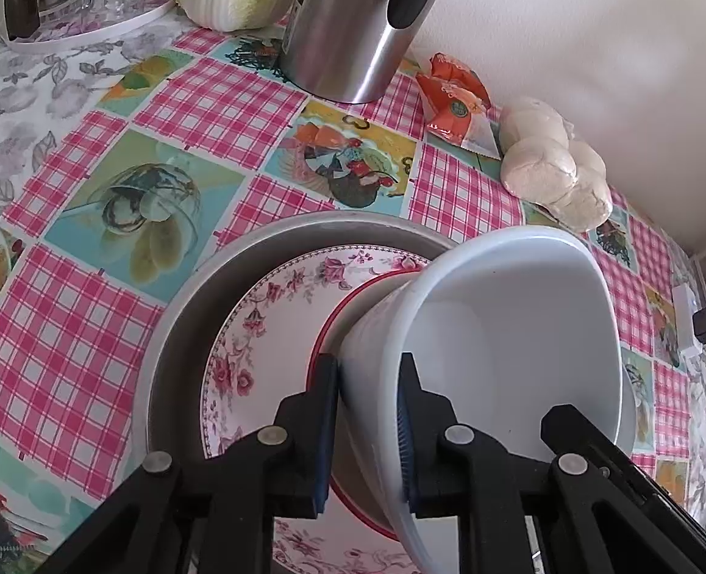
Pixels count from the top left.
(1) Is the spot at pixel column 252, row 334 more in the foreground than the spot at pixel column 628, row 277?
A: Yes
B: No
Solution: A
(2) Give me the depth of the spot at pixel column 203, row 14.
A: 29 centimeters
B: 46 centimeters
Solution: A
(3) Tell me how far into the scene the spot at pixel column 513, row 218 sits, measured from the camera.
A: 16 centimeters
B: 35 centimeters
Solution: B
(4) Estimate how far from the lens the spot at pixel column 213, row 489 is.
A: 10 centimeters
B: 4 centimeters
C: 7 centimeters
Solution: C
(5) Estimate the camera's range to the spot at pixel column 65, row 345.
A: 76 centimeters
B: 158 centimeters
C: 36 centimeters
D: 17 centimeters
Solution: D
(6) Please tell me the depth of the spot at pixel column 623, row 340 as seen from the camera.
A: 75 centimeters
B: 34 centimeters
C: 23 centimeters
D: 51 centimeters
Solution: B
